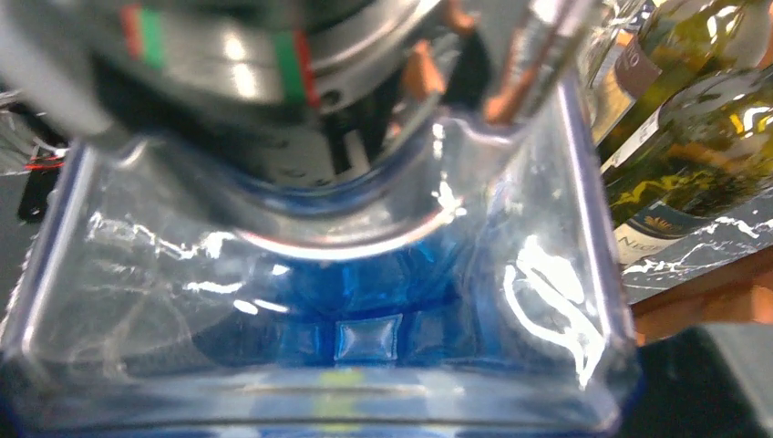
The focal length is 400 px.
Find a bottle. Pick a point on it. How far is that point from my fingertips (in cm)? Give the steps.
Where the fingertips would meet: pixel (366, 270), depth: about 14.9 cm
Bottle: pixel (688, 169), depth: about 22.3 cm
Ahead = object depth - fingertip depth = 22.3 - 14.9 = 7.4 cm
Right of the fingertips: about 18.0 cm
Down from the fingertips: about -4.8 cm
Distance = sqrt(ahead^2 + right^2 + down^2) = sqrt(7.4^2 + 18.0^2 + (-4.8)^2) = 20.0 cm
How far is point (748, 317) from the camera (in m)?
0.21
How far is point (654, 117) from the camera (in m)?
0.24
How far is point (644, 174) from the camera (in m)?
0.25
